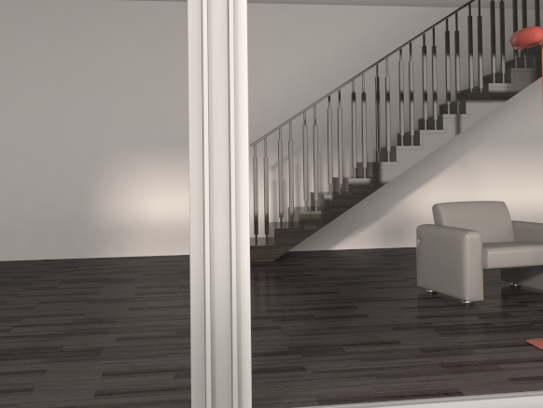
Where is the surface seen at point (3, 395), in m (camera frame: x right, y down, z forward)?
(-1.23, 0.87, 4.00)

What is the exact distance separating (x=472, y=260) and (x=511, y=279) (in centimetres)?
102

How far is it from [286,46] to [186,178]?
6.57ft

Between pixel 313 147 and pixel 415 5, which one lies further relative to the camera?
pixel 415 5

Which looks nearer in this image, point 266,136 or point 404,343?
point 404,343

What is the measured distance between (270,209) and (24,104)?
3.08m

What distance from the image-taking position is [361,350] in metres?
4.66

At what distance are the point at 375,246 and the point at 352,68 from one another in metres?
2.20

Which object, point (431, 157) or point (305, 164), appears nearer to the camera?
point (305, 164)

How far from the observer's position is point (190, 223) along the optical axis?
129 inches

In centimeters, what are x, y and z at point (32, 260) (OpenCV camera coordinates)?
(-272, 63, 977)

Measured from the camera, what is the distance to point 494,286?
6882 mm

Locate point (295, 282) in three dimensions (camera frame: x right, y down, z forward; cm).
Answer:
(22, 69, 741)

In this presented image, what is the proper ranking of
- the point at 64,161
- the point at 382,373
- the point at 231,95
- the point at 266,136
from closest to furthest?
the point at 231,95 → the point at 382,373 → the point at 266,136 → the point at 64,161

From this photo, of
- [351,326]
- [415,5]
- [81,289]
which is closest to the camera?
[351,326]

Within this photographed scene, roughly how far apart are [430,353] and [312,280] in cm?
300

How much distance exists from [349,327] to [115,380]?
5.56 ft

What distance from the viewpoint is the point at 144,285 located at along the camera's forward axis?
749cm

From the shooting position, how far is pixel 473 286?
5.98 metres

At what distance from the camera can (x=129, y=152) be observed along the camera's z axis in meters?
9.82

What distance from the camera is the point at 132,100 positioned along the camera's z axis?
32.1 ft

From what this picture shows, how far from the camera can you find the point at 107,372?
14.3 ft

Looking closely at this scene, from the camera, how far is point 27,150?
9.71 metres
